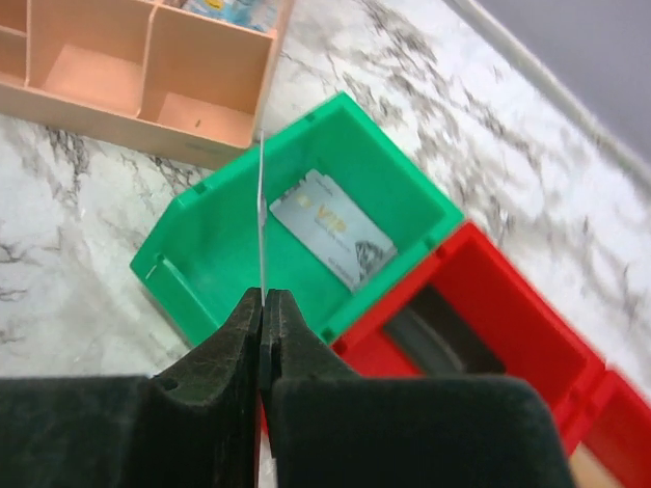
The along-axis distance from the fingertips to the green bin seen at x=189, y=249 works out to 11.5 cm.
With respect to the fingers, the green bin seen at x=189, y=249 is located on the left.
